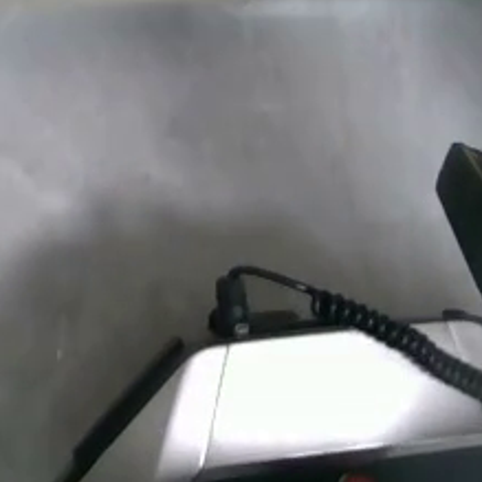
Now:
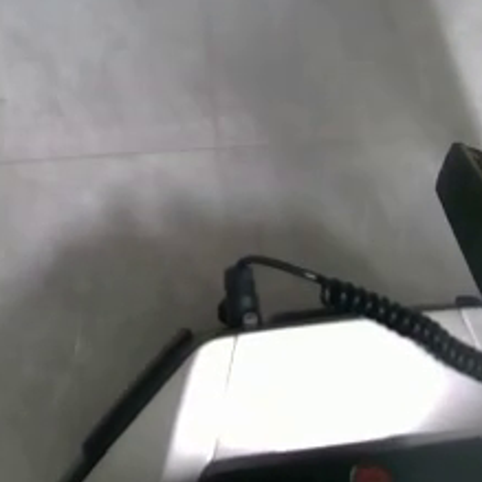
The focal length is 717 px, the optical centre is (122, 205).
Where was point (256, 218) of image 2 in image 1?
[397, 296]
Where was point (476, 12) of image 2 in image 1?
out of view
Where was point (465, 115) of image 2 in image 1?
out of view
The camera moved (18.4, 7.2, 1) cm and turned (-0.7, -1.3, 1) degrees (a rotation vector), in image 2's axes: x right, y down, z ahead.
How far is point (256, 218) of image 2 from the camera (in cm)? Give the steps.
Same point in image 1: (397, 296)
Lens distortion: small
With the camera's turn undone = (397, 296) rotated by (0.7, 1.3, -1) degrees = (417, 283)
Parallax in x = 417 - 256 = 161 px
Pixels from centre = 417 - 122 = 295 px
Depth = (focal length × move right - pixels from centre × move ahead) / parallax = (717 × 18.4 - 295 × 1) / 161 = (13192.8 - 295) / 161 = 12897.8 / 161 = 80.1 cm
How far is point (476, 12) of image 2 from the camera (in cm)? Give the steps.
Same point in image 1: out of view, so can't triangulate
Depth by eye ≈ 84.4 cm
